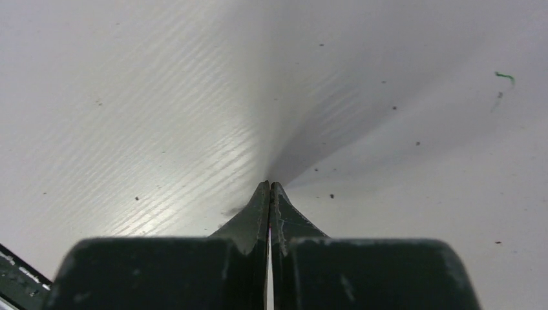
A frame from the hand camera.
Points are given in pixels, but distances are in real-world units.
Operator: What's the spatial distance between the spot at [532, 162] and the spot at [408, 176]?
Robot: 5.7 centimeters
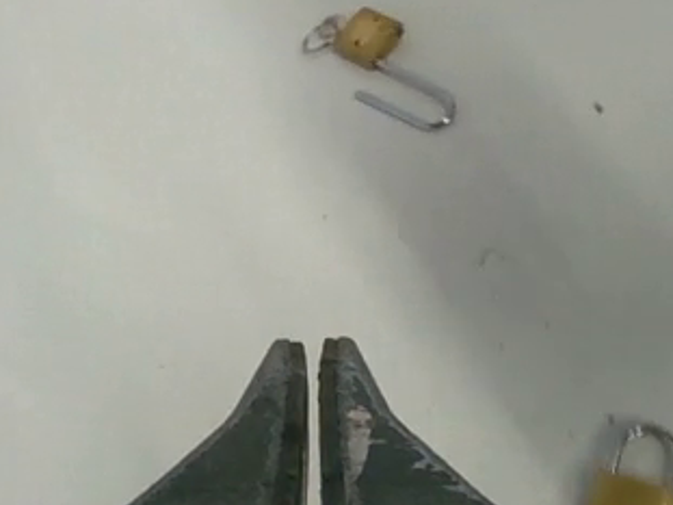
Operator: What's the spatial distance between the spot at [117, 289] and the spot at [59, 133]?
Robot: 11.0 centimeters
